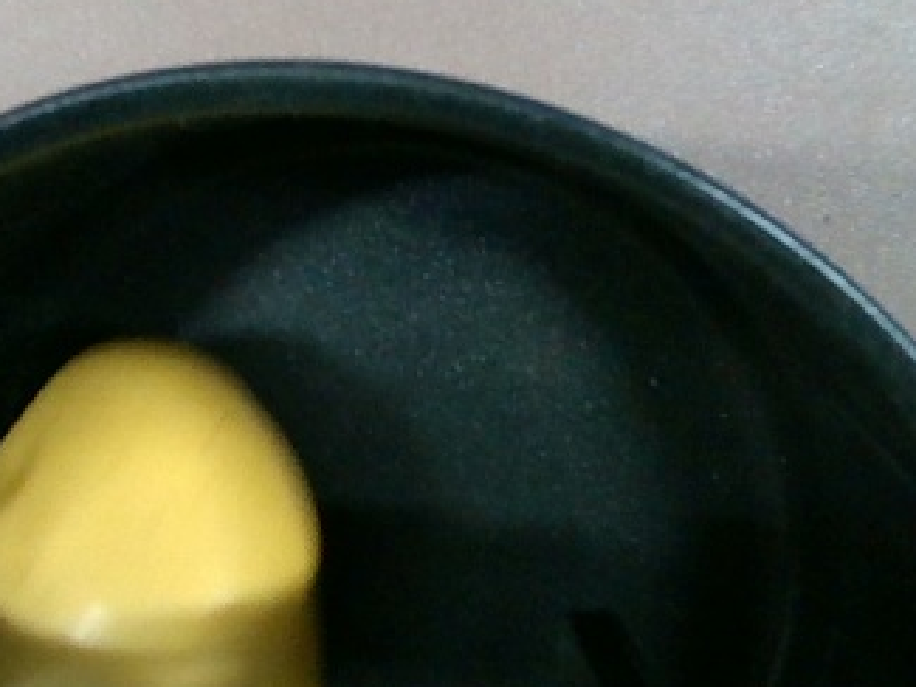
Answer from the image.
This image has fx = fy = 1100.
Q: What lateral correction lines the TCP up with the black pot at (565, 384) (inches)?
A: right 2.2 inches
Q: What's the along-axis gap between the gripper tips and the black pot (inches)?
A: 1.2 inches
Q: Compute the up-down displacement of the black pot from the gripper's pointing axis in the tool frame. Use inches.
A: up 1.2 inches
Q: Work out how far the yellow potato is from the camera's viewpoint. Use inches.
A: 5.8 inches
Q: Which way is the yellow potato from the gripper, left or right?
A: left
